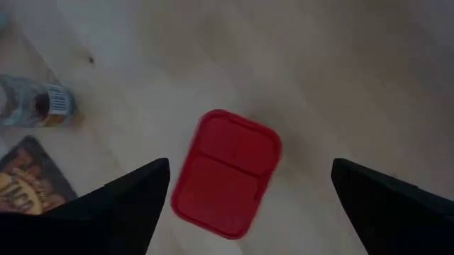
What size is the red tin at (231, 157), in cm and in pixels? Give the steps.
Physical size ≈ 6.4 cm
Edges: (201, 227), (248, 120)
Size in pixels = √((248 − 201)² + (227 − 120)²) = 117 px
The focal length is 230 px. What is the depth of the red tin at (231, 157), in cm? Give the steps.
Distance = focal length × physical size ÷ size in pixels = 230 × 6.4 ÷ 117 = 12.6 cm
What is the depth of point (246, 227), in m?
0.12
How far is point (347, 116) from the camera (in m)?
0.20
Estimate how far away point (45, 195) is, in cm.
22.2
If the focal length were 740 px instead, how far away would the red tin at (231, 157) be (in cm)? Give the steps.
Distance = focal length × physical size ÷ size in pixels = 740 × 6.4 ÷ 117 = 40.5 cm
